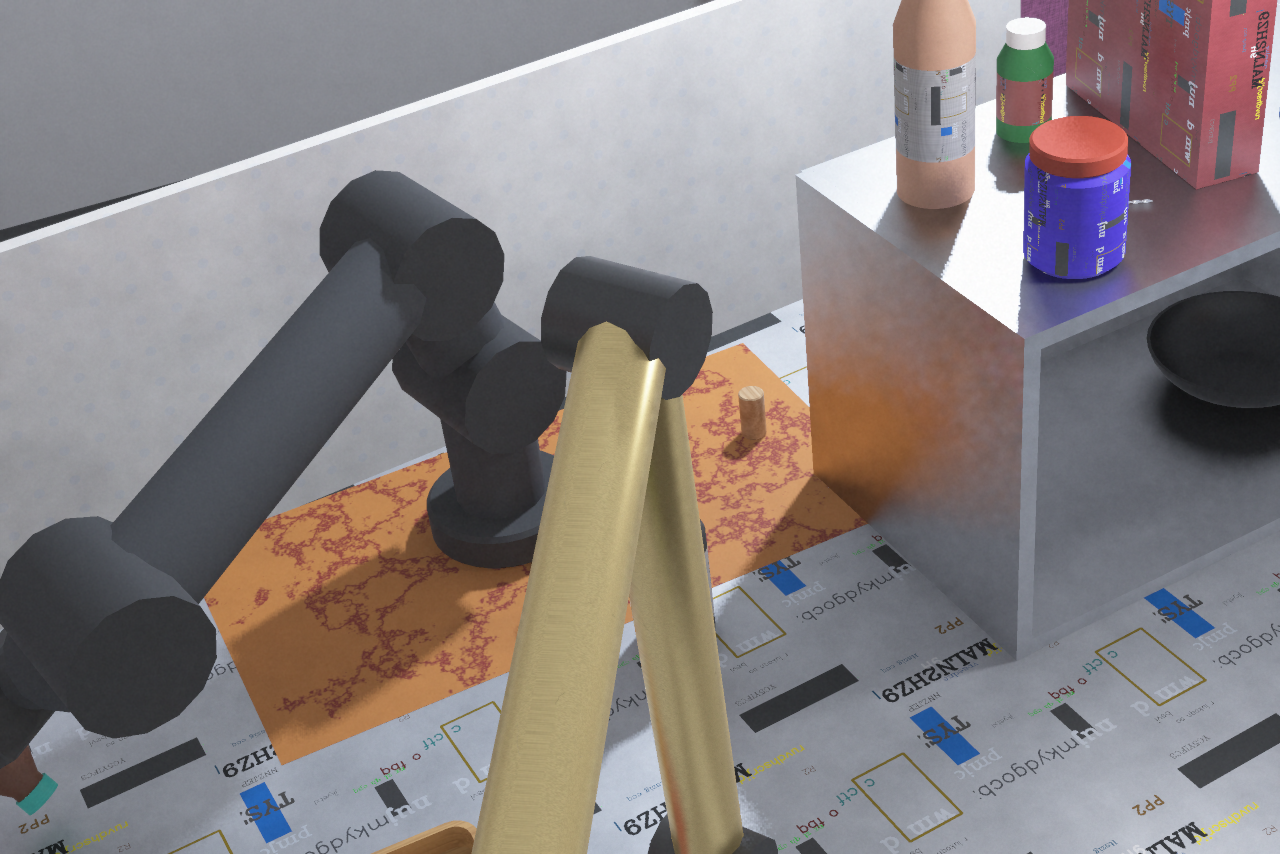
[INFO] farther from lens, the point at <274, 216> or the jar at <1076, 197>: The point at <274, 216>
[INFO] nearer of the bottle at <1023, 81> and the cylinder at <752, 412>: The bottle
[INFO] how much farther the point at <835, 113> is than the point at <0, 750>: 97 cm
